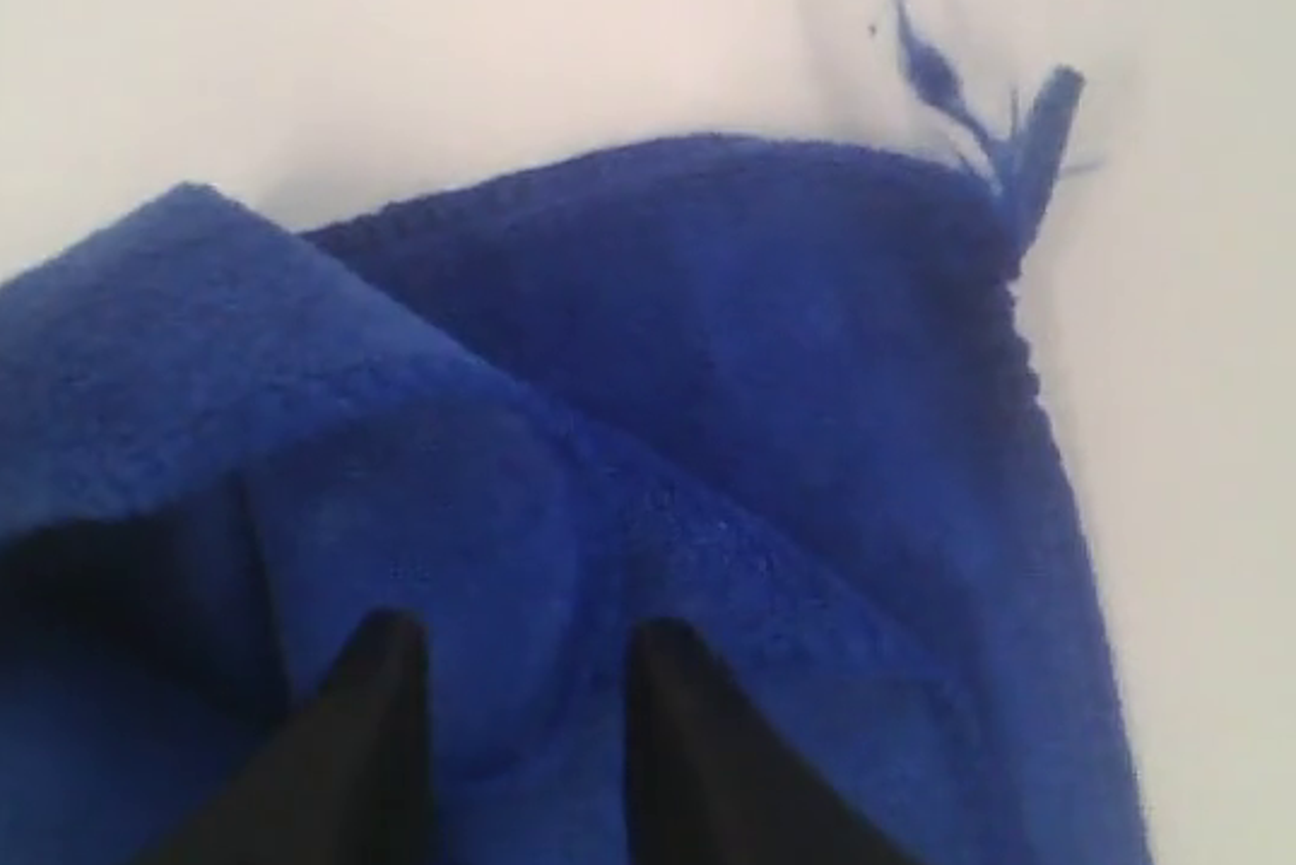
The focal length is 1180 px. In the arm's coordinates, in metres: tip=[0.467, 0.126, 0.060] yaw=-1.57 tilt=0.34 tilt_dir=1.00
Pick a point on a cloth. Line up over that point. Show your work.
Cloth: pixel (709, 381)
Spot straight below the gripper: (589, 595)
Offset right in the picture ≈ 0.013 m
Offset up in the picture ≈ 0.027 m
Picture right, in the arm's axes = (cos(yaw), sin(yaw)) = (cos(-1.57), sin(-1.57)) = (0.001, -1.000)
Picture up, in the arm's axes = (-sin(yaw), cos(yaw)) = (1.000, 0.001)
Move = offset right × picture right + offset up × picture up = 0.013 × (0.001, -1.000) + 0.027 × (1.000, 0.001) = (0.027, -0.013) m
Target = tip + move = (0.467, 0.126) + (0.027, -0.013) = (0.494, 0.113) m
Distance to move = √(0.027² + (-0.013)²) = 0.030 m
Lined up already (within 0.02 m)? 0.030 ≥ 0.02, so no
